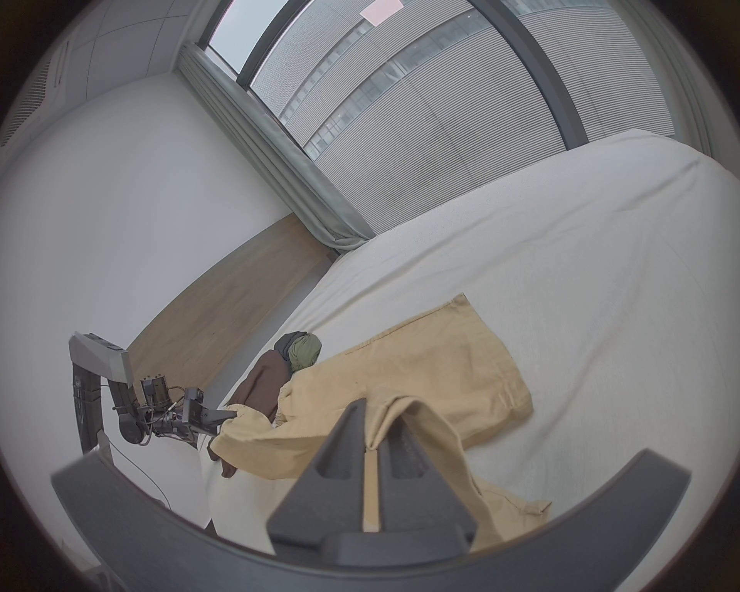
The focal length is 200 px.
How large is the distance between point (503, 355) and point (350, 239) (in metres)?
1.228

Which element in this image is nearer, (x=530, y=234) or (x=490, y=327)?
(x=490, y=327)

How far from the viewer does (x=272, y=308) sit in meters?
1.045

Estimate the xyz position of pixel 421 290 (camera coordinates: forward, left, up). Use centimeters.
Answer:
(44.9, -12.2, 1.5)

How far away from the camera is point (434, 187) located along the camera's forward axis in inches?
40.19

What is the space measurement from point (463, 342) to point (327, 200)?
119.4cm

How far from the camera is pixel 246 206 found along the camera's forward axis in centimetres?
110.3

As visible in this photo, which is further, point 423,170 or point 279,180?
point 279,180

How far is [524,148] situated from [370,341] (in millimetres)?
1180

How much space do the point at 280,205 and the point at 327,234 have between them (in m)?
0.421

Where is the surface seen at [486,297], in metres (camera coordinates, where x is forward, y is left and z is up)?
(0.304, -0.198, -0.001)

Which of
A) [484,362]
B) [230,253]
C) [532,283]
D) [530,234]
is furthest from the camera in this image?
[230,253]

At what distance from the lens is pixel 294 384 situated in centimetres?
40.9

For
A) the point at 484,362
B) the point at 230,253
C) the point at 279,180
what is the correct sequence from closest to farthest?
the point at 484,362, the point at 230,253, the point at 279,180

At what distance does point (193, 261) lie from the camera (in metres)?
0.835

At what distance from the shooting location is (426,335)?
32.7 centimetres

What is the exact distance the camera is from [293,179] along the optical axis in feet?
3.662

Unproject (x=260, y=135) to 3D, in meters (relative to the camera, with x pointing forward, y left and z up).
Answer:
(0.974, 0.703, 1.045)

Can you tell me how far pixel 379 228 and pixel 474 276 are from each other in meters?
1.048

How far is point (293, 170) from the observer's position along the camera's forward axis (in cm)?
108.6

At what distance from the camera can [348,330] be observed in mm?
525

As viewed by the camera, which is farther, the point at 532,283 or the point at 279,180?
the point at 279,180

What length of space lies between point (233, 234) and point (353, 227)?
2.479 feet
